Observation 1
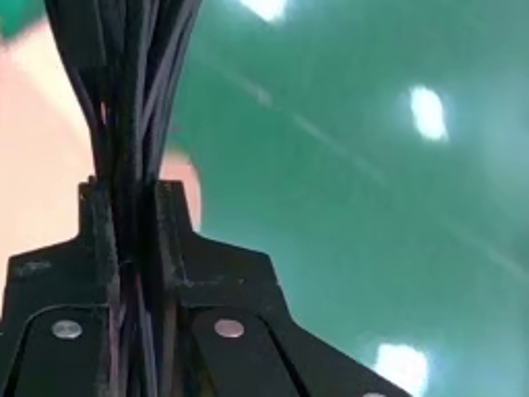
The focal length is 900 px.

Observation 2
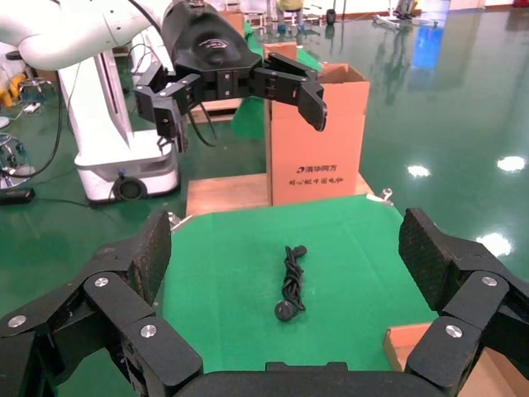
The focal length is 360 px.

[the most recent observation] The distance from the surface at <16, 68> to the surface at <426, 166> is thirteen feet.
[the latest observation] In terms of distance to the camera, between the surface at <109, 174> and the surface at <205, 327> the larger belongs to the surface at <109, 174>.
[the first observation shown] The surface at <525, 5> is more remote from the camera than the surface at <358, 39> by two feet.
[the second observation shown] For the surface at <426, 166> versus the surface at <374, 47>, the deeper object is the surface at <374, 47>.
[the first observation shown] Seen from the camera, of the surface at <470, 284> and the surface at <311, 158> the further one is the surface at <470, 284>.
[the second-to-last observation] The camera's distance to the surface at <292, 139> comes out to six feet.
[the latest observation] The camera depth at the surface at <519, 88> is eleven feet.
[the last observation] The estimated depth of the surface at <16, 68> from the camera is twelve feet.
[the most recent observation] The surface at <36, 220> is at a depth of seven feet.
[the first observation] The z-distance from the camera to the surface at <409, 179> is seven feet.
